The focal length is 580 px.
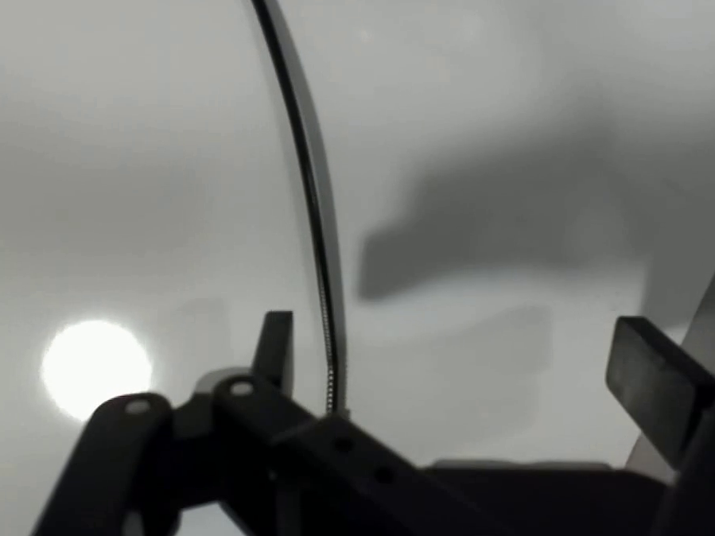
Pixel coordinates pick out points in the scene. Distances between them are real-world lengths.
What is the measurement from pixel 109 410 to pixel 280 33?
126mm

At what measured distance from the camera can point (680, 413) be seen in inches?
5.10

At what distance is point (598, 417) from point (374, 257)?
0.09m

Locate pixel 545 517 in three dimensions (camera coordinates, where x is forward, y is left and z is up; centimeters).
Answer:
(8.5, -2.7, -3.6)

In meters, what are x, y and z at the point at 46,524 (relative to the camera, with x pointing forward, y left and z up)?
(0.080, 0.043, -0.036)

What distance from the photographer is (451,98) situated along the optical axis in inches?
7.12

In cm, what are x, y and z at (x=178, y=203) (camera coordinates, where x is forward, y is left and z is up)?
(19.4, 6.0, 2.1)

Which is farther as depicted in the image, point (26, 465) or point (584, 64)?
point (26, 465)

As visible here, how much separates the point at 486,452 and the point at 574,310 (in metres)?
0.06

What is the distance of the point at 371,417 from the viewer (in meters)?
0.20

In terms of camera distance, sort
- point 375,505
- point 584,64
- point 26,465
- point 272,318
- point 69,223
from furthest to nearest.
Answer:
point 26,465, point 69,223, point 584,64, point 272,318, point 375,505

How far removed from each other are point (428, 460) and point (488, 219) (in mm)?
88

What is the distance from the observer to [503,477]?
3.70 inches

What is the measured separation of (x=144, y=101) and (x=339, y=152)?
6.5cm

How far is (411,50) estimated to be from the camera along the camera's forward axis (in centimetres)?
17.9

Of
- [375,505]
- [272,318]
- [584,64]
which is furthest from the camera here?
[584,64]

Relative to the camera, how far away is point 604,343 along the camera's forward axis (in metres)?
0.19

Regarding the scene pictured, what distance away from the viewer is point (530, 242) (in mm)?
188

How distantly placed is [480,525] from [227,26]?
163 mm

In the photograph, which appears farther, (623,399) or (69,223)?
(69,223)

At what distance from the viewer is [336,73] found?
0.598ft

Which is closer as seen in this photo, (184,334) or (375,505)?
(375,505)

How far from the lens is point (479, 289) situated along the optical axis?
0.631 feet
